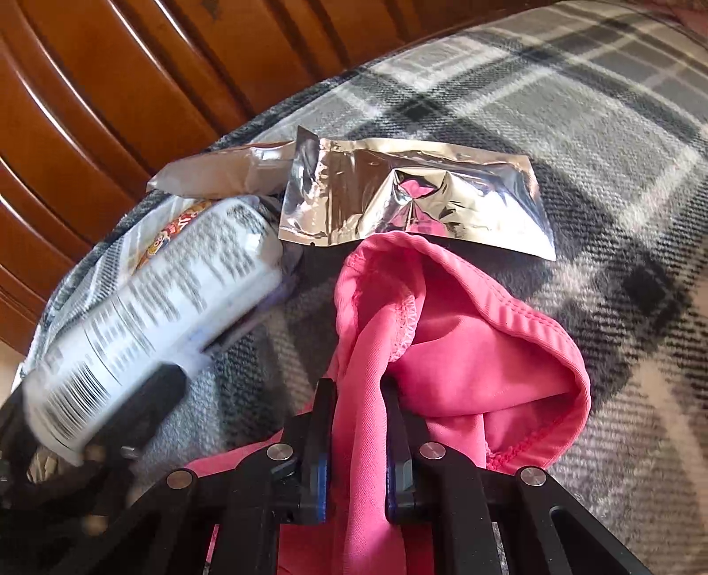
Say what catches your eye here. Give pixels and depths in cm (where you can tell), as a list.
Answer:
- flat silver foil pouch (412, 199)
- plaid blanket (575, 133)
- pink cloth (443, 354): 9.8 cm

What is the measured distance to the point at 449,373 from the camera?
0.096m

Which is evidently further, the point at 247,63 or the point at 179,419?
the point at 247,63

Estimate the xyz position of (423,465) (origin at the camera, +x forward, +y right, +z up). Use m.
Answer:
(0.065, 0.018, -0.045)

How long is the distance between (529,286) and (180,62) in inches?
14.67

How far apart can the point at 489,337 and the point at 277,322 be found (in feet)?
0.388

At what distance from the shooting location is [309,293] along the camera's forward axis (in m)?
0.172

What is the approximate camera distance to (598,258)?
11.2cm

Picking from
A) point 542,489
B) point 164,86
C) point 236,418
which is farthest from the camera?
point 164,86

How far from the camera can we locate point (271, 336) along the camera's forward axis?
0.548ft

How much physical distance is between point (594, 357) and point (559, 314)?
0.027m

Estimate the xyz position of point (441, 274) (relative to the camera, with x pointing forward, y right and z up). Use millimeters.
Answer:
(114, 35, 7)

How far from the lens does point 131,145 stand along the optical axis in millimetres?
243

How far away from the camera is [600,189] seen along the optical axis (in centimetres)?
12.7

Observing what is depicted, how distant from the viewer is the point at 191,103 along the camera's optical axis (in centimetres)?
24.6

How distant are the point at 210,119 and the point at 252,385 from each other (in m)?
0.293

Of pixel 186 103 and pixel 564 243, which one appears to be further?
pixel 186 103

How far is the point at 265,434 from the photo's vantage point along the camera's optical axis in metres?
0.136
